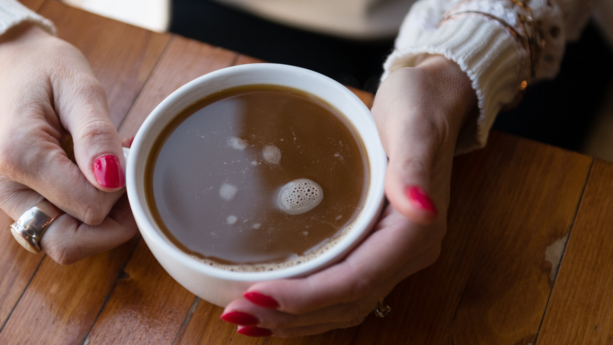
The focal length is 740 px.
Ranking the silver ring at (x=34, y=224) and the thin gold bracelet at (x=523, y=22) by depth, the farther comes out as the thin gold bracelet.
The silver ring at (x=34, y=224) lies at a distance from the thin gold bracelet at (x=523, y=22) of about 25.6 centimeters.
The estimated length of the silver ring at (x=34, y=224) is 2.3 centimeters.
